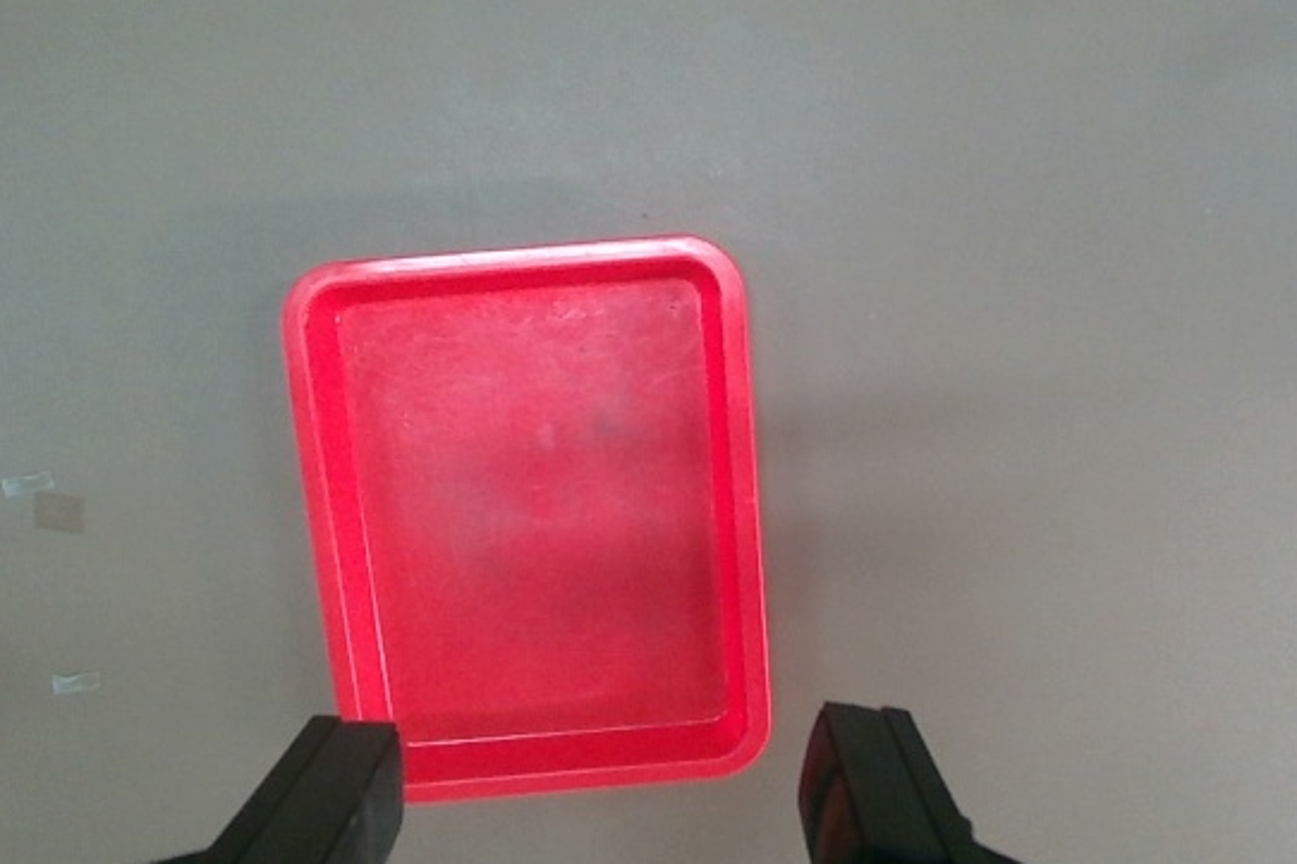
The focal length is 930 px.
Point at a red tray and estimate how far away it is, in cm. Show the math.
Location: (527, 420)
Edge pixels: (509, 251), (550, 788)
Apparent size = sqrt((550 - 509)**2 + (788 - 251)**2) = 539 px
Actual size ~ 33.1 cm
Depth = focal length * actual size / apparent size = 930 * 33.1 / 539 = 57.1 cm
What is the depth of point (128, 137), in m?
0.532
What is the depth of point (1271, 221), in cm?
55.6
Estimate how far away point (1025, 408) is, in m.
0.573
